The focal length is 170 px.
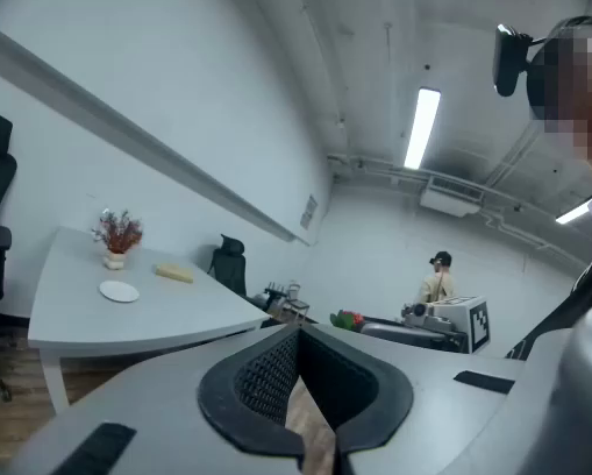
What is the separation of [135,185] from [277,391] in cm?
144.3

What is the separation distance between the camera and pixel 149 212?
1.061 m

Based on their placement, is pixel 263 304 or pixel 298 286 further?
pixel 298 286

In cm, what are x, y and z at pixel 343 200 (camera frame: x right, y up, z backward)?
(96.8, 74.6, -346.5)

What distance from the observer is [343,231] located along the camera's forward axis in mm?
3297

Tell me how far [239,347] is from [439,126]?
8.925 ft

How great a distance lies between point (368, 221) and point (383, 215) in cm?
30.4

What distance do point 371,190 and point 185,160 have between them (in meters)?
3.204

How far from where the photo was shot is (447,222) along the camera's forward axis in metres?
2.555

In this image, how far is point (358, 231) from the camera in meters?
3.182

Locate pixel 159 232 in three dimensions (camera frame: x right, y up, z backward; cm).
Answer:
(-105.9, 4.3, -116.7)

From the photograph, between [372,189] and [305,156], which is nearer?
[305,156]

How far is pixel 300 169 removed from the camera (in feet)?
7.795

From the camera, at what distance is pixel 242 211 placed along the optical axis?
6.227ft

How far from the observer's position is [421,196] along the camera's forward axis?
261.1 centimetres

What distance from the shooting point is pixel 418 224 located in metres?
2.777

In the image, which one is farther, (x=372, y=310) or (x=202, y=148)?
(x=372, y=310)

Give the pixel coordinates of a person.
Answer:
(436,276)
